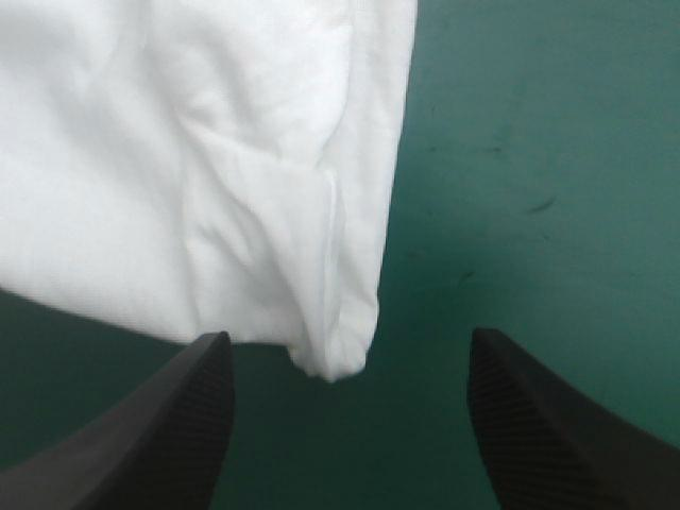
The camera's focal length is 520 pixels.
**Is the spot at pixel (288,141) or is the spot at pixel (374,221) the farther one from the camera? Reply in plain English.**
Of the pair the spot at pixel (288,141) and the spot at pixel (374,221), the one farther out is the spot at pixel (374,221).

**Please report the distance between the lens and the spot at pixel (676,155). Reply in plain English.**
Seen from the camera, the spot at pixel (676,155) lies at a depth of 16 centimeters.

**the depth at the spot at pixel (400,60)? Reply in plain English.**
In camera coordinates, the spot at pixel (400,60) has a depth of 16 centimeters.

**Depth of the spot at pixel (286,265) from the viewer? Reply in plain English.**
The range from the camera to the spot at pixel (286,265) is 15 centimeters.

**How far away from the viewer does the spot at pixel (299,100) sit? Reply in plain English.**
In this image, the depth of the spot at pixel (299,100) is roughly 14 centimeters.

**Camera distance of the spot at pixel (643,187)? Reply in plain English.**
The z-distance from the camera to the spot at pixel (643,187) is 16 centimeters.

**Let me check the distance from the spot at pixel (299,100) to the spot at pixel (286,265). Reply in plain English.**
A straight line from the spot at pixel (299,100) to the spot at pixel (286,265) would be 5 centimeters long.

